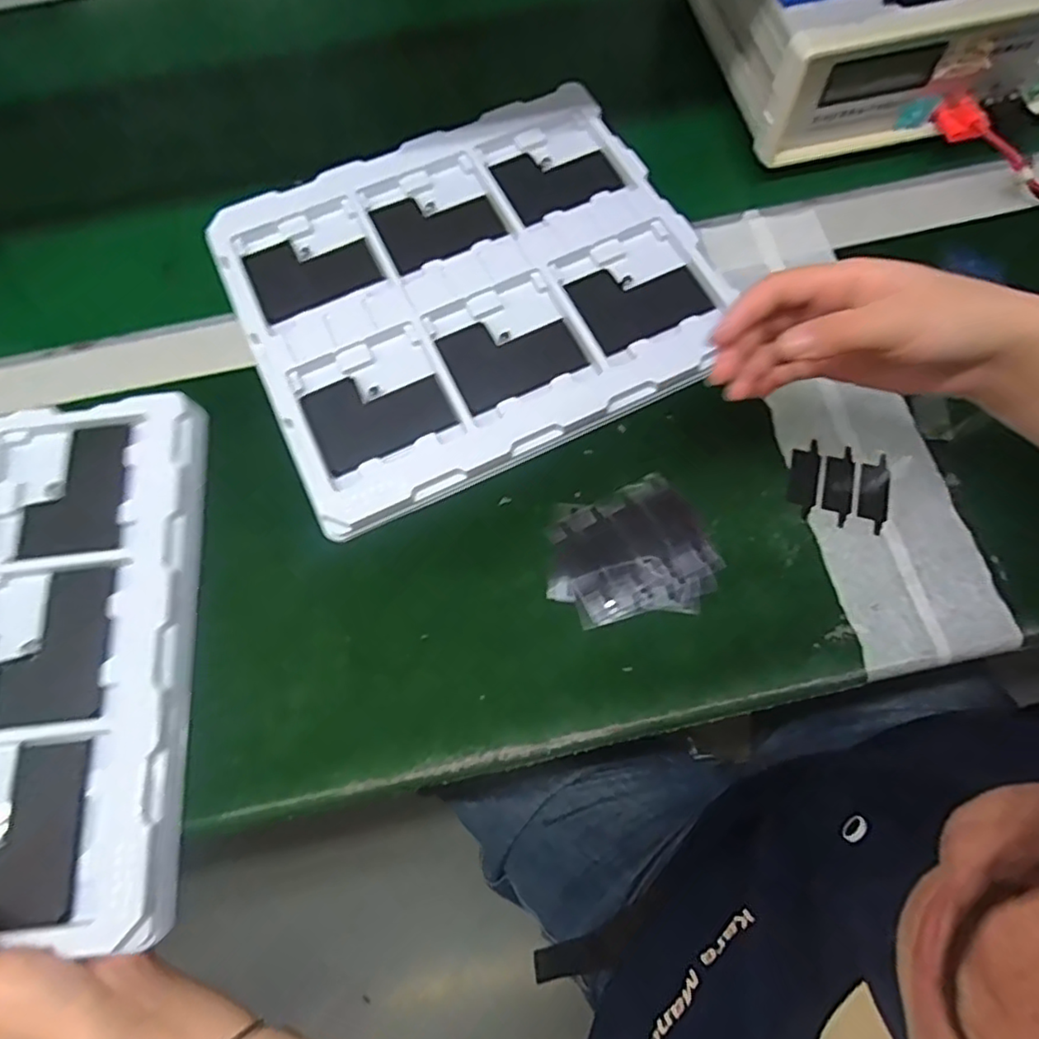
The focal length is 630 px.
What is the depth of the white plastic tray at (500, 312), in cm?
45.5
